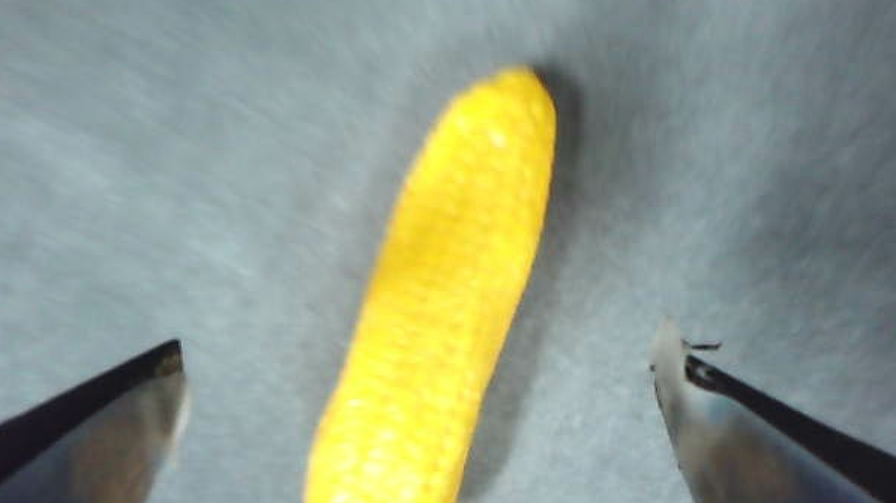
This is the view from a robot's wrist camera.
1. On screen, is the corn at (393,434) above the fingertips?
no
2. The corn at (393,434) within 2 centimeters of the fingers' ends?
no
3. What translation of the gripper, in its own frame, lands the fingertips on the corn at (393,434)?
left by 0.8 centimeters; down by 3.2 centimeters; forward by 1.8 centimeters
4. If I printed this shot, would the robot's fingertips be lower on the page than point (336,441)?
no
